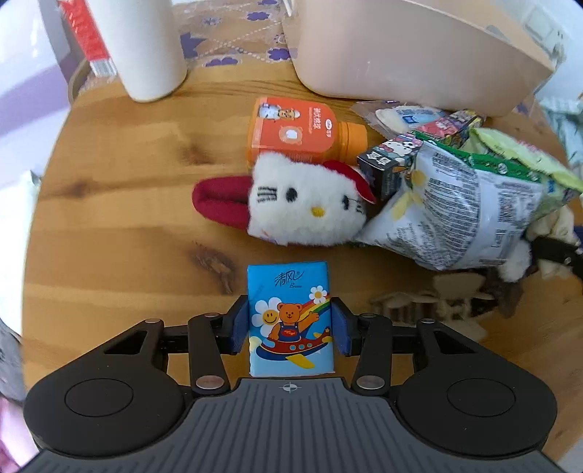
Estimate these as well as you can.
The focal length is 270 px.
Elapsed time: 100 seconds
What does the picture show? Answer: A dark gripper is at a small blue packet on a wooden table, with assorted items and crumpled wrappers nearby.
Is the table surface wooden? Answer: Yes, the surface looks like wood.
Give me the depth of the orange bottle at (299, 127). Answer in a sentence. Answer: The camera is 15.4 centimetres from the orange bottle at (299, 127).
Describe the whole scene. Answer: A wooden tabletop is seen from above, with a black gripper at the bottom around a small packet decorated with a cartoon bear and flowers. Beyond it are a red and white soft item, an orange cylindrical object and a pile of shiny wrappers. A pale box-like container and a white cylindrical object stand at the far edge.
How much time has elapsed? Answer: 100 seconds
